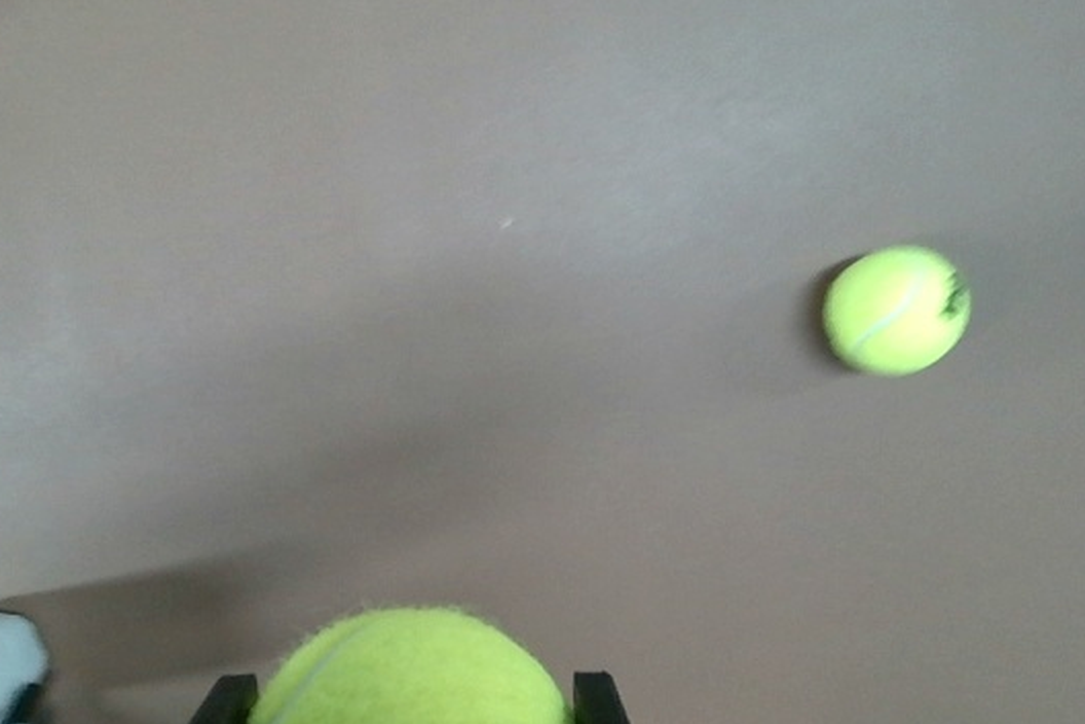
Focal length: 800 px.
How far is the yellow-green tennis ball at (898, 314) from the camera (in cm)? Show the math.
Real size ~ 6.5 cm
Opposite edges: (869, 256), (924, 367)
Size in pixels = sqrt((924 - 869)**2 + (367 - 256)**2) = 124 px
Depth = focal length * real size / size in pixels = 800 * 6.5 / 124 = 41.9 cm
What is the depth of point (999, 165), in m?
0.44
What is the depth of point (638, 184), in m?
0.46
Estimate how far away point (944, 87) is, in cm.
43.7
